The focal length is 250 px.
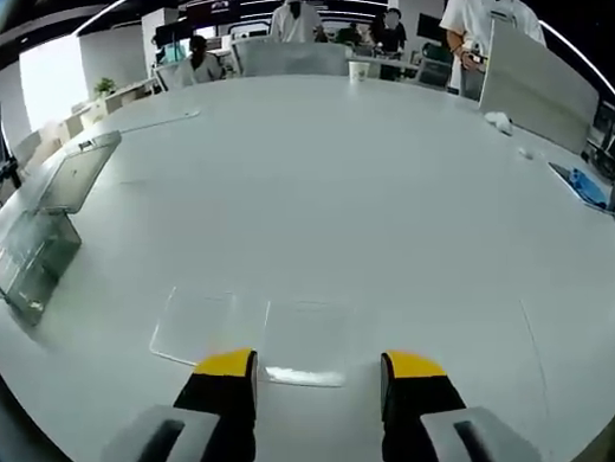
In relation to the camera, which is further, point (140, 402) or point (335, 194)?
point (335, 194)

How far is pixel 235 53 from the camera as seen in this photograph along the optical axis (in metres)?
1.524

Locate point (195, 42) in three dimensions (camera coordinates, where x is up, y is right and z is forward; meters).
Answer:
(1.754, -1.025, 1.635)

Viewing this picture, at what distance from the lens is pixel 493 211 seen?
218 mm

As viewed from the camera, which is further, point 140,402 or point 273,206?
point 273,206

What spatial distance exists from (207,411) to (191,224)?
0.563 feet

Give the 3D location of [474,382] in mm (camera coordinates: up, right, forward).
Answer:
(-86, 97, 100)

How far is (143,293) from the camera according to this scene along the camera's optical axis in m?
0.148

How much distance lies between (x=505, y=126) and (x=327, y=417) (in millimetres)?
751

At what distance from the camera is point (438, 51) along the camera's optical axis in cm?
235.5

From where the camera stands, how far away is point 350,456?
8.0 centimetres

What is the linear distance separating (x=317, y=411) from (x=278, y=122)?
0.403m

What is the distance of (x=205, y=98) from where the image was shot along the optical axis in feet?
2.067

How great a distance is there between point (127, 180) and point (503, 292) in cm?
43.7

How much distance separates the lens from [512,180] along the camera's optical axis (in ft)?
0.919

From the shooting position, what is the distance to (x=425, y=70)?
1956 millimetres

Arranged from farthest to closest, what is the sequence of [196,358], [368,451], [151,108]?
[151,108]
[196,358]
[368,451]
